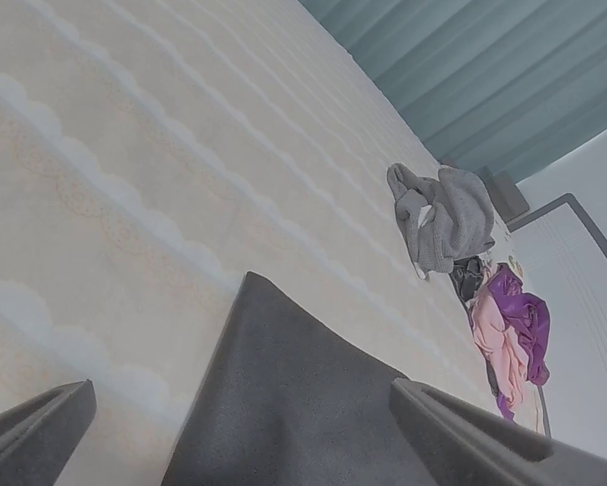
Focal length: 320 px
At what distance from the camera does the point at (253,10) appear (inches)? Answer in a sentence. The z-distance from the camera to the point at (253,10) is 19.0 in.
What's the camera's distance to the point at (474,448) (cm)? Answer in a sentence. The point at (474,448) is at a depth of 6.1 cm.
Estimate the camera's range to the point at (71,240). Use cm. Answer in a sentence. Measured from the camera, the point at (71,240) is 11.7 cm away.
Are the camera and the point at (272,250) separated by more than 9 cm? Yes.
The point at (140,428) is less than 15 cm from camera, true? Yes.
